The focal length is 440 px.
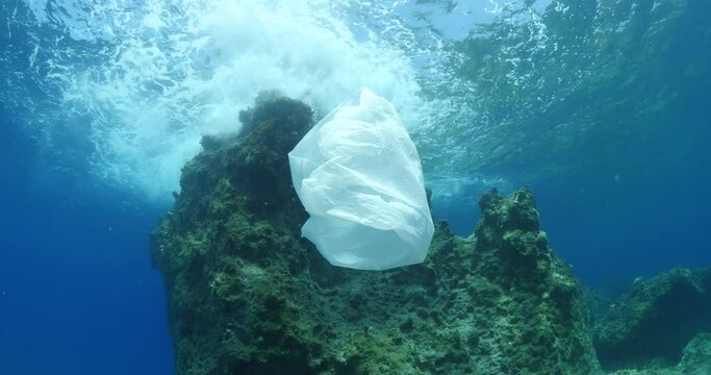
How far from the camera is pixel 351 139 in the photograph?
14.3 feet

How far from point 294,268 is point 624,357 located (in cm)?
900

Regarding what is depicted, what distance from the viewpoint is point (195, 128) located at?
16547 mm

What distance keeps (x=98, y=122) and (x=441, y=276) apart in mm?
16418

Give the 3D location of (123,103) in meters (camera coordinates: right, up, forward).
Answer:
(-8.07, 2.91, 15.16)

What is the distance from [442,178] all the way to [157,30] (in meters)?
20.2

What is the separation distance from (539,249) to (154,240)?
8469mm

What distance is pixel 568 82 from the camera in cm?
1775

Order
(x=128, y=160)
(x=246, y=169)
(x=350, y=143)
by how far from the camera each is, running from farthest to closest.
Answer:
(x=128, y=160) > (x=246, y=169) > (x=350, y=143)

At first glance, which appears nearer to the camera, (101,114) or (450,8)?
(450,8)

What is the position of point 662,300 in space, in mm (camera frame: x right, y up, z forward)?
(7306, -2687, 10367)

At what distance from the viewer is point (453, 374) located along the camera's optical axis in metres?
4.13

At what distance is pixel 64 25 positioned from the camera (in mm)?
11602

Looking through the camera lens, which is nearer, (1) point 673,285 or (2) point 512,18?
(1) point 673,285

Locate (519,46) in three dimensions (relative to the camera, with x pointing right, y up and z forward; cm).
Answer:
(528, 452, 1398)

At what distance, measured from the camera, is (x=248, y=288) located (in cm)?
426

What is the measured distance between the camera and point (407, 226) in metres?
3.98

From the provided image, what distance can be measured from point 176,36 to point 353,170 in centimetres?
939

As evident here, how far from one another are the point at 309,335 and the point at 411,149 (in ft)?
7.09

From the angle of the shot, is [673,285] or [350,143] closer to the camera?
[350,143]

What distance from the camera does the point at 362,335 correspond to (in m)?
4.24

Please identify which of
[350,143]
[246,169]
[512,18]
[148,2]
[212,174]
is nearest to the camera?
[350,143]

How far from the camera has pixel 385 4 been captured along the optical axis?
1080cm
